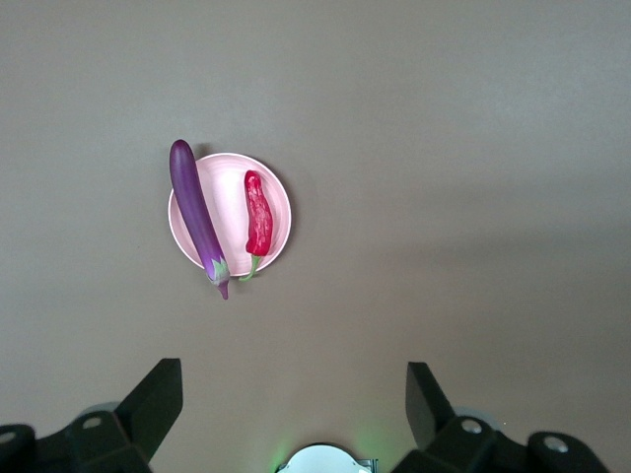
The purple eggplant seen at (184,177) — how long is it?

approximately 230mm

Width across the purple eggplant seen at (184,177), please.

approximately 36mm

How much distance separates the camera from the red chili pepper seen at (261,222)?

approximately 590mm

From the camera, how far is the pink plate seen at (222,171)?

approximately 610mm

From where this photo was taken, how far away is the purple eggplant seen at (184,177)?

approximately 552mm

